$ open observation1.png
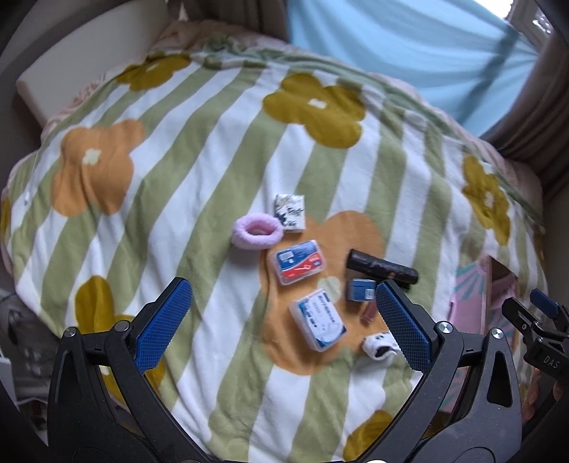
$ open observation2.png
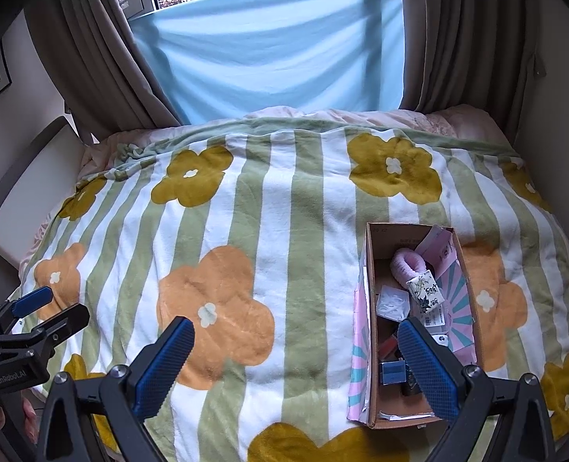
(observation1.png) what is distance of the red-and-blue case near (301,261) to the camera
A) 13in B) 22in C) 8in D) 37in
A)
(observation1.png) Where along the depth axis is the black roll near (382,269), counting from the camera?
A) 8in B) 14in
B)
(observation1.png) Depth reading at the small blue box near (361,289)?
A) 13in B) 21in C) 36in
A)
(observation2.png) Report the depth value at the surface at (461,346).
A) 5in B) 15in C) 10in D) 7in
C)
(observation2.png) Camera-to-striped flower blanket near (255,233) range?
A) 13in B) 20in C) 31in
B)
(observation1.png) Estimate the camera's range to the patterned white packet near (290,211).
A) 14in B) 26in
A)
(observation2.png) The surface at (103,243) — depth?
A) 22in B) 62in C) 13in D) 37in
A)
